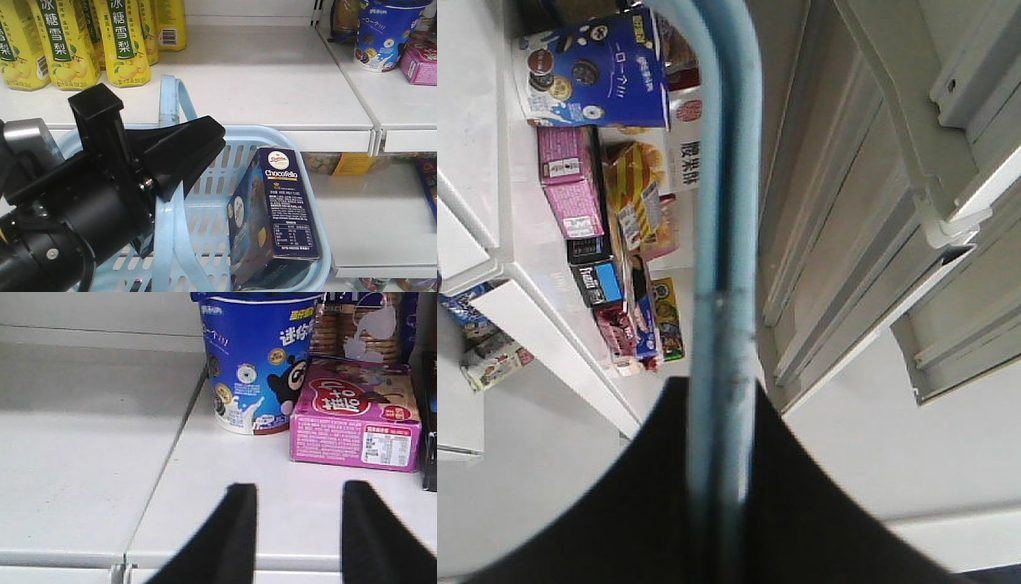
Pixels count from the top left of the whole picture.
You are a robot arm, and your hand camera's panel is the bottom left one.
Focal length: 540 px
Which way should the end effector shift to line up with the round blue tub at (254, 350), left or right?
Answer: Hmm, left.
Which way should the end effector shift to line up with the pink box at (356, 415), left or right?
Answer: Hmm, right.
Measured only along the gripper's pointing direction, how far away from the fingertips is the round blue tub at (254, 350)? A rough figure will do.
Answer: Something like 26 cm.
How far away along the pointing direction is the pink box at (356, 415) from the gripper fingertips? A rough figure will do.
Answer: Approx. 23 cm.
